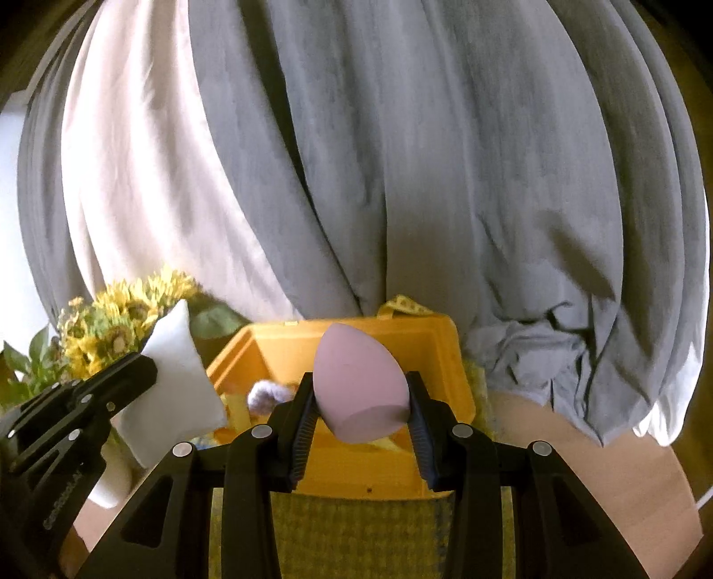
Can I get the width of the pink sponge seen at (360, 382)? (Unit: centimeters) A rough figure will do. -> ~3 centimeters
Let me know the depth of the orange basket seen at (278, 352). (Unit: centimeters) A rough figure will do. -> ~39 centimeters
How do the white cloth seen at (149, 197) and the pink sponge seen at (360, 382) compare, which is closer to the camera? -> the pink sponge
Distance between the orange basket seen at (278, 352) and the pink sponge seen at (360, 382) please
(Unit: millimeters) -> ~327 millimeters
